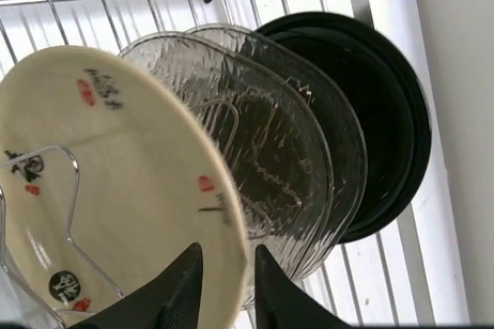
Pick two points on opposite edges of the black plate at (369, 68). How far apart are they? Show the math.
Actual size ≈ 12.8 cm
Edges: (321, 12), (400, 213)
Apparent size = sqrt((400 - 321)^2 + (213 - 12)^2) = 216 px
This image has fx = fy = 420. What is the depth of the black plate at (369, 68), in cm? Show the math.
Depth = focal length * actual size / apparent size = 420 * 12.8 / 216 = 24.9 cm
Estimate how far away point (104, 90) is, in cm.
15.5
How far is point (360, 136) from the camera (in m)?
0.198
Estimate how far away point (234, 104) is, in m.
0.200
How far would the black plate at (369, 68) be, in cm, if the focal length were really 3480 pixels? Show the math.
Depth = focal length * actual size / apparent size = 3480 * 12.8 / 216 = 206.2 cm
